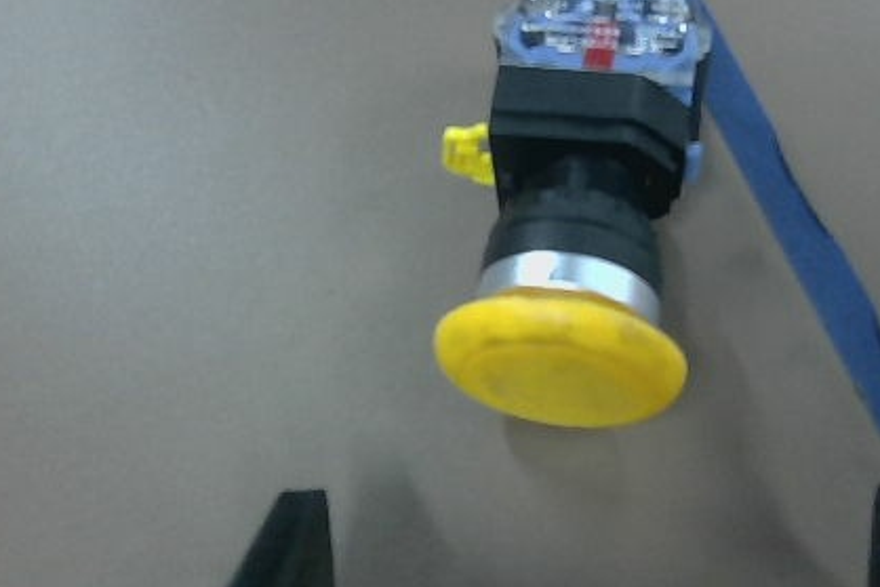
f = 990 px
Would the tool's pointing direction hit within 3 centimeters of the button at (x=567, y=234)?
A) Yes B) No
B

